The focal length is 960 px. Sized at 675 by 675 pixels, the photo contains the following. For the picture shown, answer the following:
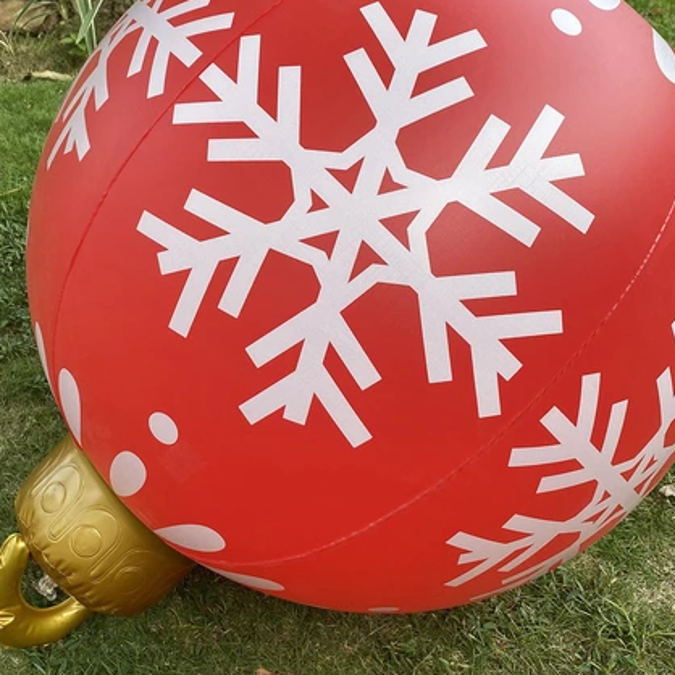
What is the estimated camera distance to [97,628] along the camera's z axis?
237 cm

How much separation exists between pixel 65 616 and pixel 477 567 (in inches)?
39.1

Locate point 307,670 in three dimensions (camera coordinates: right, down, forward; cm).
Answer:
(-7, 78, 232)

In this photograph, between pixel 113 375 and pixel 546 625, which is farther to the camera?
pixel 546 625

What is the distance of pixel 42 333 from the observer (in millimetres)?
2017

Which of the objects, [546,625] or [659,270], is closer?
[659,270]

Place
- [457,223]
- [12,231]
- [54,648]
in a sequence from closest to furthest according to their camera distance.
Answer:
[457,223] < [54,648] < [12,231]

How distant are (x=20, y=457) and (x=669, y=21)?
4.84 meters

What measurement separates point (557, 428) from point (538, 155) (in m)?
0.48

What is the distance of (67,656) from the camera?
2.30 m

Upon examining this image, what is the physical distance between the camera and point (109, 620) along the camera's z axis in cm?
238

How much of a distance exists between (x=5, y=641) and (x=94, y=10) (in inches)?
123

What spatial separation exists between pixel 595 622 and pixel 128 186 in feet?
5.21

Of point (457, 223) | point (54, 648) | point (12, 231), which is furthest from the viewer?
point (12, 231)

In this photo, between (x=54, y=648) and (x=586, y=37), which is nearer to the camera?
(x=586, y=37)

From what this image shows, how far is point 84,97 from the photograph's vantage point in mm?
1987

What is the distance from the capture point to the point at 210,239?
5.41ft

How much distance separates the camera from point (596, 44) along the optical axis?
5.79 feet

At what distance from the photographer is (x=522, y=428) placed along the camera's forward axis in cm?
170

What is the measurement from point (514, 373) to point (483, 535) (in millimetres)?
348

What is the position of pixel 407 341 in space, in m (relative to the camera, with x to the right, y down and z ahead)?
(0.12, 0.01, 1.61)

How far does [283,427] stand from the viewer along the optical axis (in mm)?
1682

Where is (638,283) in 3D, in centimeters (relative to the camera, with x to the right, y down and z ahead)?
(53, -10, 172)
